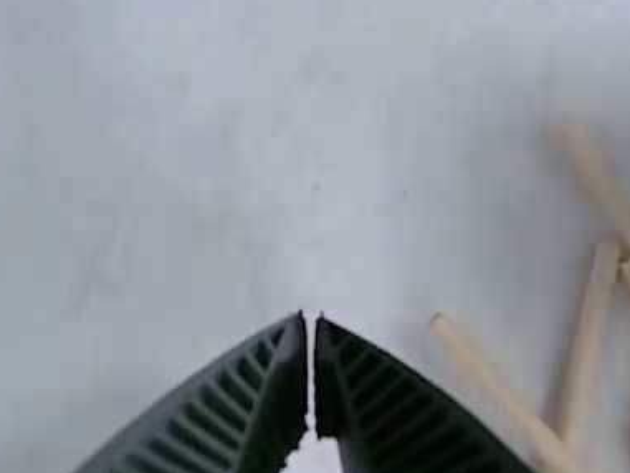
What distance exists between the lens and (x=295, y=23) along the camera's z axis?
16.0 cm

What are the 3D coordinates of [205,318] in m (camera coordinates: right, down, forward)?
(-0.022, 0.017, 0.157)

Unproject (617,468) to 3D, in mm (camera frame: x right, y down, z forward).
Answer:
(60, 46, 150)

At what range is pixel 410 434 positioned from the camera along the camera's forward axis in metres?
0.101

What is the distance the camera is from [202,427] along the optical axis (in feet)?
0.345

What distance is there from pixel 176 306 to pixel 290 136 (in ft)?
0.140

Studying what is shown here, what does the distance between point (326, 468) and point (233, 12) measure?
3.83 inches

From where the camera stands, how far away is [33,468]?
15.8cm

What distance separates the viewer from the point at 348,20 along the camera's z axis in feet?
0.522

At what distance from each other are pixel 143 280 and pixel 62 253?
0.71 inches

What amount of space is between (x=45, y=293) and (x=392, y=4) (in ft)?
0.312

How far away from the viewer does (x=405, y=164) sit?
0.515 feet

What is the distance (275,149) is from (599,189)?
0.068 metres

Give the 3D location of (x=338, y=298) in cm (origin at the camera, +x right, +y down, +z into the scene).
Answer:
(0.5, 1.3, 15.5)

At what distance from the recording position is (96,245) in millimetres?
159

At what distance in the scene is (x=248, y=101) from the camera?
0.159 m

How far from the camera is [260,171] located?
0.520 ft

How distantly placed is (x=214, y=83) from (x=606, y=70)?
8.3 cm
